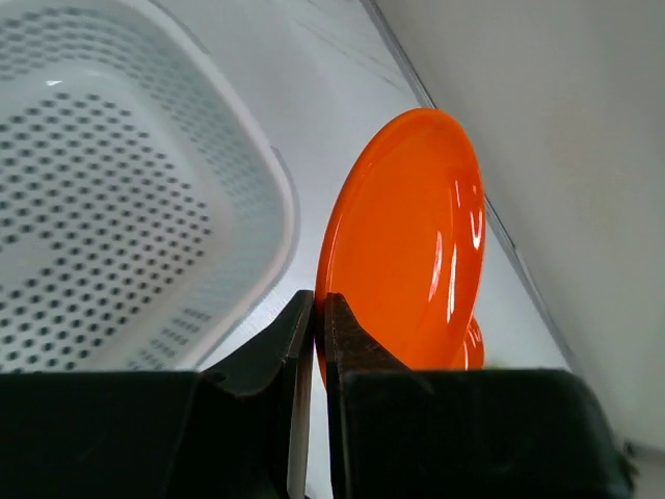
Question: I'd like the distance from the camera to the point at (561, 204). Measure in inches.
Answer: 21.0in

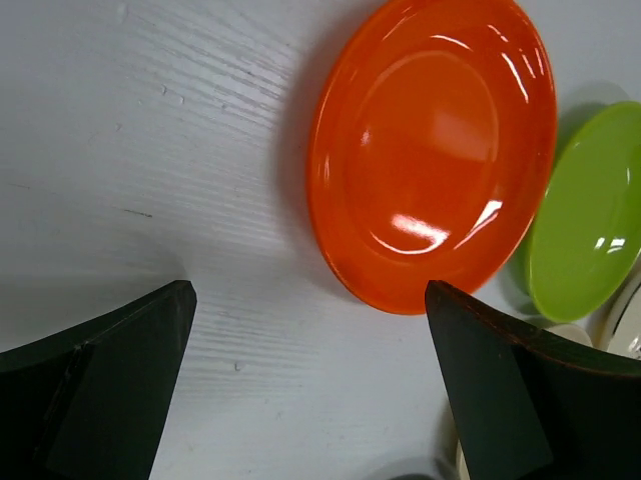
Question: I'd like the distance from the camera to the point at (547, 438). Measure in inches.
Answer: 2.8in

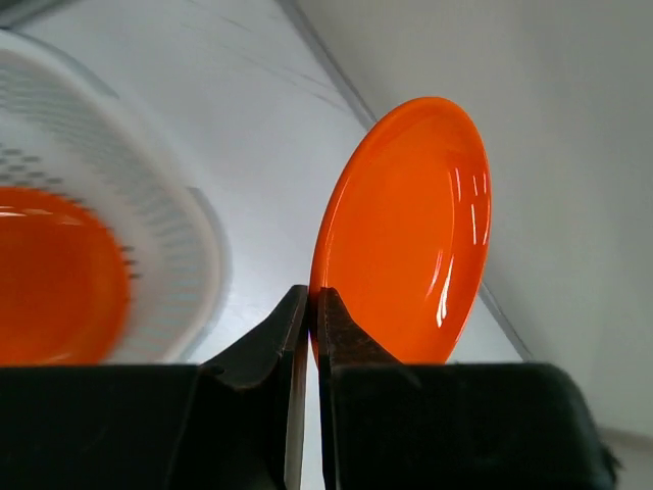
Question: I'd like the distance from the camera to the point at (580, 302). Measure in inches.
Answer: 22.8in

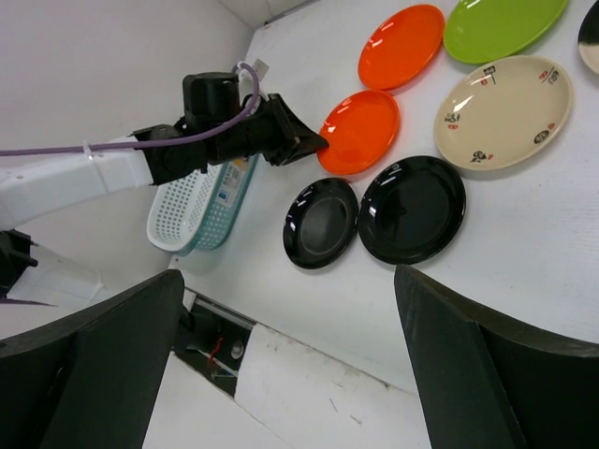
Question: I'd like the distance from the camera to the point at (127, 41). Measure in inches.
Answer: 32.4in

